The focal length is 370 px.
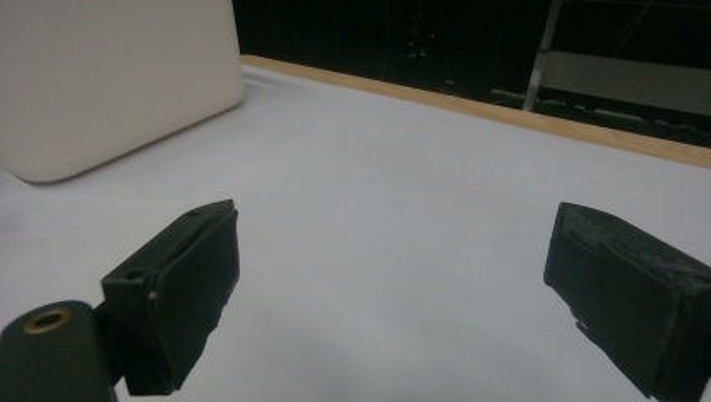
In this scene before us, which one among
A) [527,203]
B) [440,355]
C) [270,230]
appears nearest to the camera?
[440,355]

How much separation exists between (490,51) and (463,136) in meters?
1.477

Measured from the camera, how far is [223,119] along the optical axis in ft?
1.372

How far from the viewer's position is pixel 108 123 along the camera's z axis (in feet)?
1.046

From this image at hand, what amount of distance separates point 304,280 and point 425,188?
0.442ft

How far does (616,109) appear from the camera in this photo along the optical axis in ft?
5.299

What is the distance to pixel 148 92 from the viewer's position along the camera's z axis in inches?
13.34

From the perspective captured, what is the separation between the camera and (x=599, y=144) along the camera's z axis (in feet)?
1.216

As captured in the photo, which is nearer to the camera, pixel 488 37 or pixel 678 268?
pixel 678 268

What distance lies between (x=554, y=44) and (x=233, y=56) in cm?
157.0

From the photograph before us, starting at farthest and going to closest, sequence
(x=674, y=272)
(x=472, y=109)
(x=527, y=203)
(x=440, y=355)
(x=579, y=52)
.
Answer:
(x=579, y=52), (x=472, y=109), (x=527, y=203), (x=440, y=355), (x=674, y=272)

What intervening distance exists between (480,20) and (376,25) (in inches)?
18.46

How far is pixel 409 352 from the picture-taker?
0.193 m

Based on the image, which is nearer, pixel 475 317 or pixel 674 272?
pixel 674 272

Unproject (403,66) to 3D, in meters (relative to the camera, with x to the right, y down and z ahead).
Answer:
(0.226, -0.625, 1.691)

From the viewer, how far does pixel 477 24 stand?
5.193 feet

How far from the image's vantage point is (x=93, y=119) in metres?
0.308

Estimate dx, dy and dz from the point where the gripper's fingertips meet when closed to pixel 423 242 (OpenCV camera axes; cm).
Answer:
(4.0, 2.3, 14.6)

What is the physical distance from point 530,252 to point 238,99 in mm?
357

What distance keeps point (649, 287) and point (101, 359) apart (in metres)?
0.087

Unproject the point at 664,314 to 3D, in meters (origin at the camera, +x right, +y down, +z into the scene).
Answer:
(0.051, 0.019, 0.059)

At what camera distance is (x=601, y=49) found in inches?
58.75

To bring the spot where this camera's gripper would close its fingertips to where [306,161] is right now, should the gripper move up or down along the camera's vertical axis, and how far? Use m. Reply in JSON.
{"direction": "up", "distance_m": 0.043}

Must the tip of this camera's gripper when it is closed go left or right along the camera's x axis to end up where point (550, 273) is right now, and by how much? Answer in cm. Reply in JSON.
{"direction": "right", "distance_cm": 4.0}

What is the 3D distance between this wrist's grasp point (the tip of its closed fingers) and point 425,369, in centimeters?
11.1

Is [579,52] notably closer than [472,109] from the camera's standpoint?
No

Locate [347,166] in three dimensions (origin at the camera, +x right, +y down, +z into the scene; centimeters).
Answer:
(-0.6, -3.1, 33.8)
